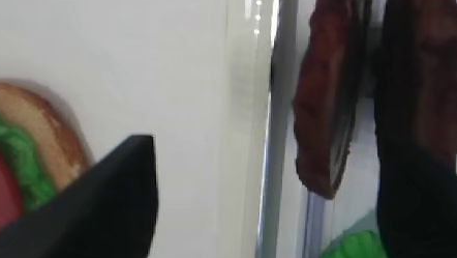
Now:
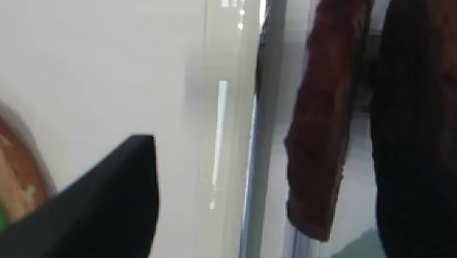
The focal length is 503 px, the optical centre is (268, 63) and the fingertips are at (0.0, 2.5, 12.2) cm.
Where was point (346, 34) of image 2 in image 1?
[340, 13]
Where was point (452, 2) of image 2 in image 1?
out of view
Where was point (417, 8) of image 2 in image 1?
out of view
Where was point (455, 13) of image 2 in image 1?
out of view
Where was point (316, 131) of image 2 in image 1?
[317, 91]
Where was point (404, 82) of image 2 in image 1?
[396, 60]
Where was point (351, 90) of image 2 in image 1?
[349, 66]
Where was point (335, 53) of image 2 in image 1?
[331, 28]
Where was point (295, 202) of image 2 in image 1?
[301, 157]
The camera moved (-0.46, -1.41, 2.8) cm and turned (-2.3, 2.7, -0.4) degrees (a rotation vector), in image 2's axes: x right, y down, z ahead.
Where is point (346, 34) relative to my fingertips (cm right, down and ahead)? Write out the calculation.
In image 1: (340, 13)
Lens distortion: small
With the camera's turn undone = (340, 13) rotated by (2.3, -2.7, 0.4) degrees = (317, -7)
Disparity in y = -7 − 34 = -41 px
Pixels from centre = -7 − 63 = -70 px
Depth = (focal length × move down − pixels from centre × move ahead) / disparity = (503 × (-1.41) − (-70) × 2.8) / (-41) = (-709.23 − (-196)) / (-41) = -513.23 / (-41) = 12.5 cm
Right of the camera = (x − centre x) × depth / focal length = (346 − 268) × 12.5 / 503 = 1.9 cm
Down from the camera = (y − centre y) × depth / focal length = (34 − 63) × 12.5 / 503 = -0.7 cm
From the fingertips = (right, down, depth) − fingertips = (1.9, -0.7, 12.5) − (0.0, 2.5, 12.2) = (1.9, -3.2, 0.3) cm
Between the fingers? no
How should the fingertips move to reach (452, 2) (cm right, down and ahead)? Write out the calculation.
In image 1: out of view, so can't triangulate
Estimated depth ≈ 13.5 cm
Right of the camera = (x − centre x) × depth / focal length = (452 − 268) × 13.5 / 503 = 4.9 cm
Down from the camera = (y − centre y) × depth / focal length = (2 − 63) × 13.5 / 503 = -1.6 cm
From the fingertips = (right, down, depth) − fingertips = (4.9, -1.6, 13.5) − (0.0, 2.5, 12.2) = (4.9, -4.1, 1.3) cm
Between the fingers? no
